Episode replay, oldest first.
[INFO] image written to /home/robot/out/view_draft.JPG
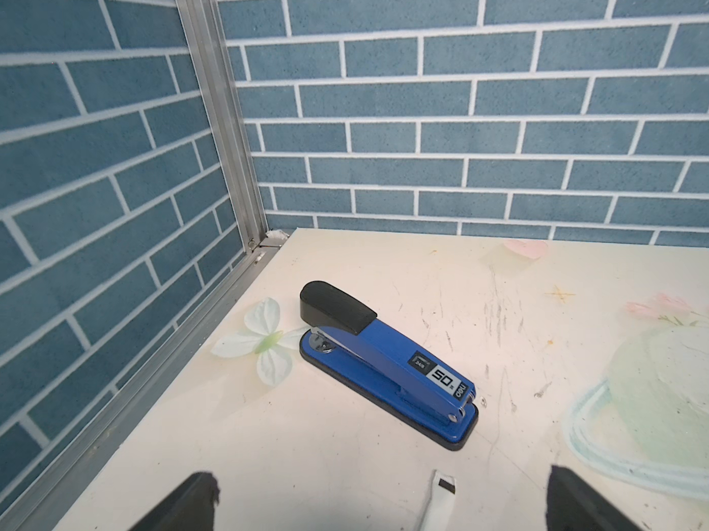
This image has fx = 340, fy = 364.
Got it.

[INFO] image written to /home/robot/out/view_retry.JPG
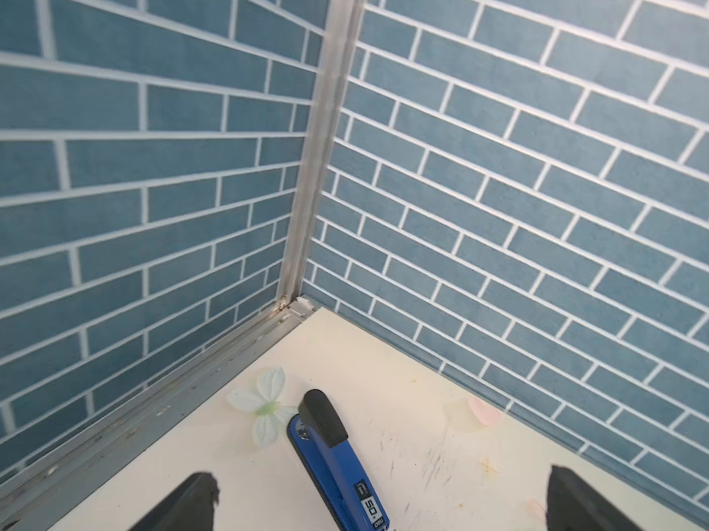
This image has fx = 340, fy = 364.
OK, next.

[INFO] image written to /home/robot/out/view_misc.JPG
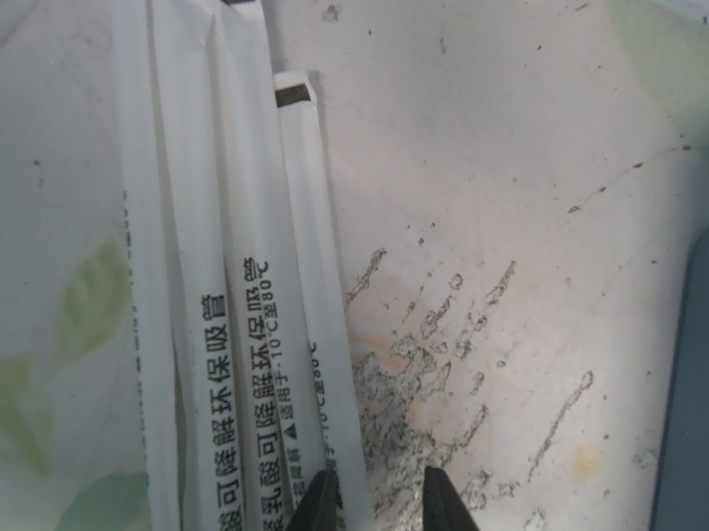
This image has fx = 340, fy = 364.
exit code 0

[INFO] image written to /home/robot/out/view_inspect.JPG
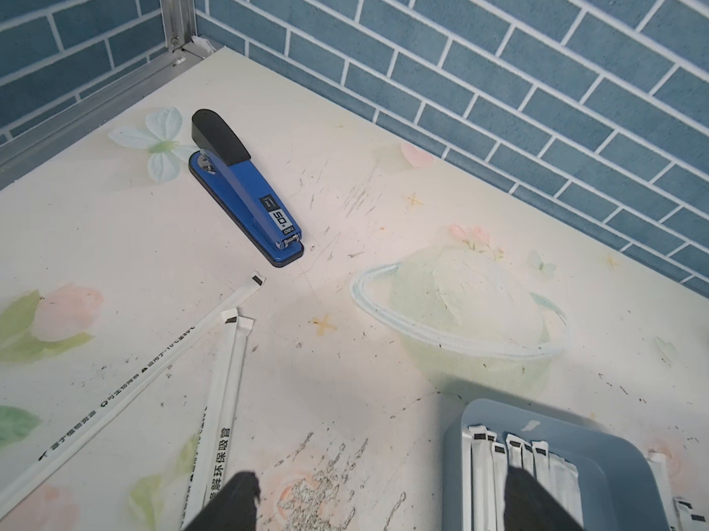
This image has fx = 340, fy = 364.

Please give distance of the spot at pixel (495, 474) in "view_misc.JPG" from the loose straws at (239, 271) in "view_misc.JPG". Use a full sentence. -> distance from the spot at pixel (495, 474) in "view_misc.JPG" to the loose straws at (239, 271) in "view_misc.JPG" is roughly 4.0 in
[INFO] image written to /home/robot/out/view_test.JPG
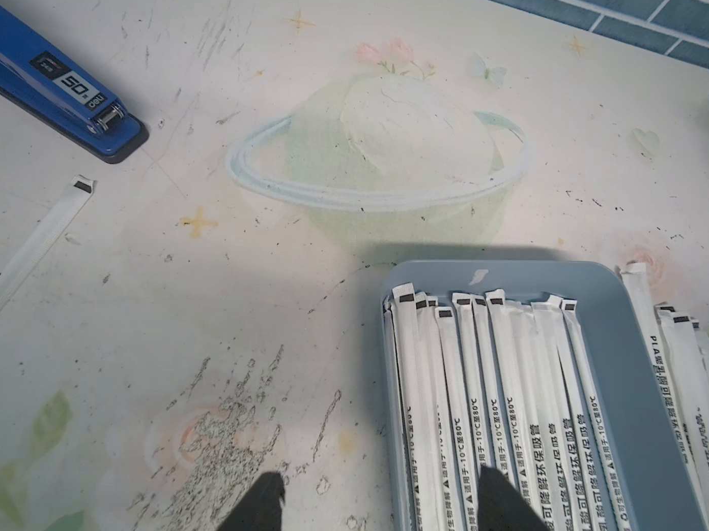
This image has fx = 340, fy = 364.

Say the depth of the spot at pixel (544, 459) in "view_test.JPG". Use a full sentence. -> From the lens, the spot at pixel (544, 459) in "view_test.JPG" is about 8.3 in away.
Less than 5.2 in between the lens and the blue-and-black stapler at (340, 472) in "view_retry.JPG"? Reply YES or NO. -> NO
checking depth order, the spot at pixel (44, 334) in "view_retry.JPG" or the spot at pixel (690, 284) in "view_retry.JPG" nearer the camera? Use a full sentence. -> Of the spot at pixel (44, 334) in "view_retry.JPG" and the spot at pixel (690, 284) in "view_retry.JPG", the one in front from the camera's view is the spot at pixel (44, 334) in "view_retry.JPG".
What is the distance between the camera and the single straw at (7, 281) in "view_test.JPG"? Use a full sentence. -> Seen from the camera, the single straw at (7, 281) in "view_test.JPG" lies at a depth of 8.6 in.
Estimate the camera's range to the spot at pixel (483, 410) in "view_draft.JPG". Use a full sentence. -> The range from the camera to the spot at pixel (483, 410) in "view_draft.JPG" is 9.2 in.
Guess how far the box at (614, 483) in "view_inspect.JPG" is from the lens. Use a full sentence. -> As far as I can tell, the box at (614, 483) in "view_inspect.JPG" is 11.4 in from the camera.
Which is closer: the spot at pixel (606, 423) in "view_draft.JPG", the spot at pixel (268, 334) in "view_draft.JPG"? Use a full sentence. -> Of the spot at pixel (606, 423) in "view_draft.JPG" and the spot at pixel (268, 334) in "view_draft.JPG", nearest the camera position is the spot at pixel (606, 423) in "view_draft.JPG".
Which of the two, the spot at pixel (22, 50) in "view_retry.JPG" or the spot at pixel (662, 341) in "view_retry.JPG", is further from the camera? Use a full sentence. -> Between the spot at pixel (22, 50) in "view_retry.JPG" and the spot at pixel (662, 341) in "view_retry.JPG", the greater distance from the camera belongs to the spot at pixel (662, 341) in "view_retry.JPG".
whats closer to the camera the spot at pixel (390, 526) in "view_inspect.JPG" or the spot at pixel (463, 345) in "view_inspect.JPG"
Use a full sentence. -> Of the spot at pixel (390, 526) in "view_inspect.JPG" and the spot at pixel (463, 345) in "view_inspect.JPG", the lower depth value goes to the spot at pixel (390, 526) in "view_inspect.JPG".
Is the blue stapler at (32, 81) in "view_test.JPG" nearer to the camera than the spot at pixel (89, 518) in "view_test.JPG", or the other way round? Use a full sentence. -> Of the blue stapler at (32, 81) in "view_test.JPG" and the spot at pixel (89, 518) in "view_test.JPG", the one nearer the lens is the spot at pixel (89, 518) in "view_test.JPG".
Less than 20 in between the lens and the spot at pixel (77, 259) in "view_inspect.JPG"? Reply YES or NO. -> YES
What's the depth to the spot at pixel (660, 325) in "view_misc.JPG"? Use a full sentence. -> The camera sees the spot at pixel (660, 325) in "view_misc.JPG" at a depth of 4.5 in.
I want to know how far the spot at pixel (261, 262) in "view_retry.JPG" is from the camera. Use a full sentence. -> Measured from the camera, the spot at pixel (261, 262) in "view_retry.JPG" is 22.1 in away.
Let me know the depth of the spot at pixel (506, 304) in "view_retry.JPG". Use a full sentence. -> As far as I can tell, the spot at pixel (506, 304) in "view_retry.JPG" is 19.5 in from the camera.
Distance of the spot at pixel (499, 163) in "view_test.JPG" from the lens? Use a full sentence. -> The camera is separated from the spot at pixel (499, 163) in "view_test.JPG" by 12.3 in.
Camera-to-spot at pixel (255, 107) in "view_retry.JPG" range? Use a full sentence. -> The spot at pixel (255, 107) in "view_retry.JPG" appears at a camera distance of 16.3 in.
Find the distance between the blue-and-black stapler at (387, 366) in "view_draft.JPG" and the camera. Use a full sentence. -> The photo places the blue-and-black stapler at (387, 366) in "view_draft.JPG" at a depth of 9.1 in.
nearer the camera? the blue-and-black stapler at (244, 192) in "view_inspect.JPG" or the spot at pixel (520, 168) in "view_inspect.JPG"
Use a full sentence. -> The nearer to the camera, of the blue-and-black stapler at (244, 192) in "view_inspect.JPG" and the spot at pixel (520, 168) in "view_inspect.JPG", is the blue-and-black stapler at (244, 192) in "view_inspect.JPG".
